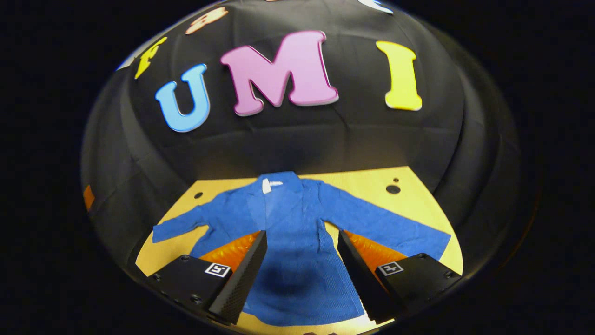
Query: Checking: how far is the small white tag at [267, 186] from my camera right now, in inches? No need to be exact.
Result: about 23 in
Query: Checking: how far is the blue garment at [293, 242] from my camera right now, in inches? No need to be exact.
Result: about 14 in
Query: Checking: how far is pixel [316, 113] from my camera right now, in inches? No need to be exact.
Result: about 17 in
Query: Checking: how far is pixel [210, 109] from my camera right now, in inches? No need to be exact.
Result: about 17 in
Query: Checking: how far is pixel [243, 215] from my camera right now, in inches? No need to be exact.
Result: about 18 in
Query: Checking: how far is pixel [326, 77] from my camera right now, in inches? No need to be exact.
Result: about 14 in
